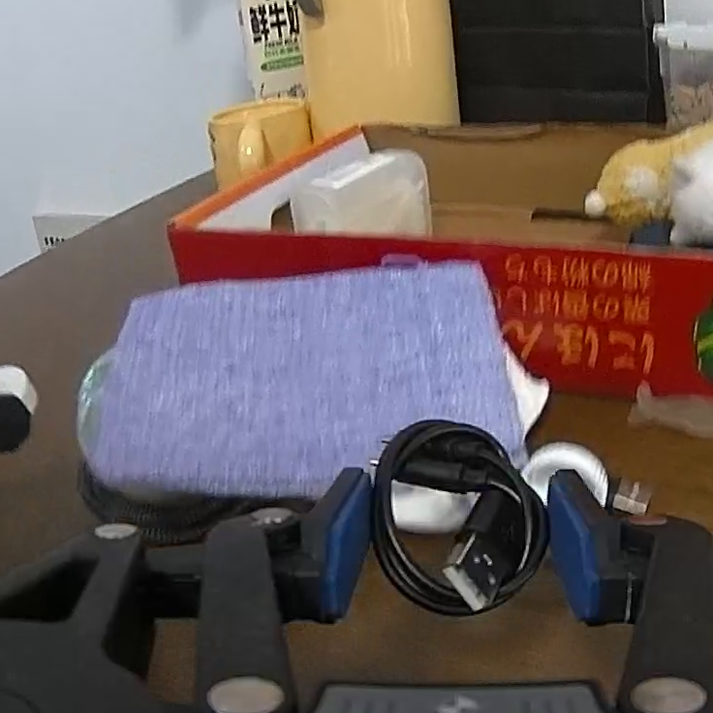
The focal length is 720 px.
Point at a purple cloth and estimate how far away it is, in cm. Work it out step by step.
Position in the image: (235, 387)
Edge pixels: (100, 404), (506, 368)
Apparent size = sqrt((506 - 100)^2 + (404 - 368)^2) = 408 px
Real size: about 14.1 cm
Depth = focal length * real size / apparent size = 720 * 14.1 / 408 = 24.9 cm
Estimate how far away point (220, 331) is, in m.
0.256
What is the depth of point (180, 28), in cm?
95.5
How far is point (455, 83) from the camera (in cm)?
64.5
